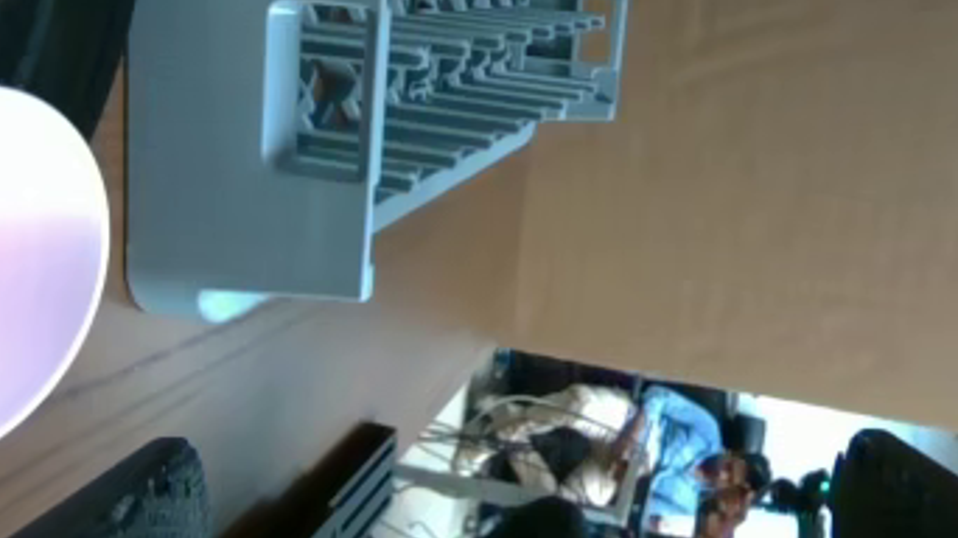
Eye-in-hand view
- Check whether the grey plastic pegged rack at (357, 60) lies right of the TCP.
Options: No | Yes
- No
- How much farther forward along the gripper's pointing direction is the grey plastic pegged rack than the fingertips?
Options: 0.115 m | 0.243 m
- 0.243 m
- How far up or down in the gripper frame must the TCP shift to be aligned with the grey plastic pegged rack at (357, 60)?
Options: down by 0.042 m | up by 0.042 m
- down by 0.042 m
